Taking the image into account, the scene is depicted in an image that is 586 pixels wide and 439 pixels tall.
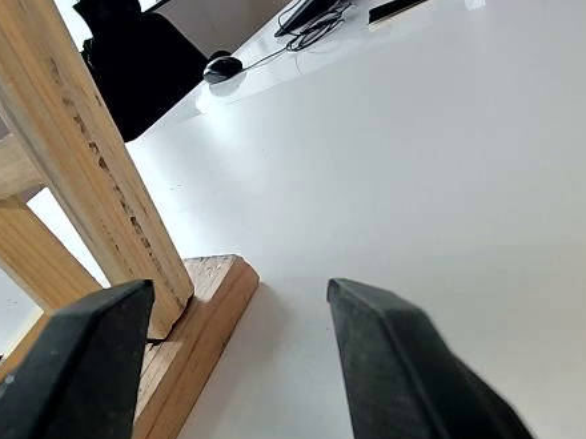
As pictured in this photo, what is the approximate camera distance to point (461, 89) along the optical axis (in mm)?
328

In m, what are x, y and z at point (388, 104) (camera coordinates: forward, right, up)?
(0.368, 0.079, 0.096)

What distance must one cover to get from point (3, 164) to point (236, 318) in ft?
0.467

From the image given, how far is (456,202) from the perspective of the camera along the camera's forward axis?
0.225 meters

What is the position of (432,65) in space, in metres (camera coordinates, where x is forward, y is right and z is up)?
(0.391, 0.121, 0.133)

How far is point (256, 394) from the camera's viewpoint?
6.93 inches

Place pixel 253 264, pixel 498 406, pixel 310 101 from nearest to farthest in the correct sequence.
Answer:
pixel 498 406 → pixel 253 264 → pixel 310 101

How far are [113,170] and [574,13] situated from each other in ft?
1.166

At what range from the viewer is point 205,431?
0.171 m

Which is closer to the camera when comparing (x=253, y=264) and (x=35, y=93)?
(x=35, y=93)

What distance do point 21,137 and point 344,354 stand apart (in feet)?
0.455

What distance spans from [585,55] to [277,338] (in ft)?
0.864

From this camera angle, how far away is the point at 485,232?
19.8 cm

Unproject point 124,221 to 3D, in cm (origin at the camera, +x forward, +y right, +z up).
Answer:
(17.4, -7.5, -0.1)

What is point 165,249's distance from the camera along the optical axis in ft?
0.646

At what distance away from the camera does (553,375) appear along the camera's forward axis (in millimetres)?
133

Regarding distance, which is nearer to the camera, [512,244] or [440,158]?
[512,244]

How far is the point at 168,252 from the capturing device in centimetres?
19.9

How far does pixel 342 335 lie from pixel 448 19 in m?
0.473

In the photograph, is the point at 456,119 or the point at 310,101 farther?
the point at 310,101

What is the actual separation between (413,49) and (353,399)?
1.416ft

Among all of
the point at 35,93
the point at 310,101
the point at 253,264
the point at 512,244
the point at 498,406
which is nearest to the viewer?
the point at 498,406

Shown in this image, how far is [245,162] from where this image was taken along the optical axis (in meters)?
0.424
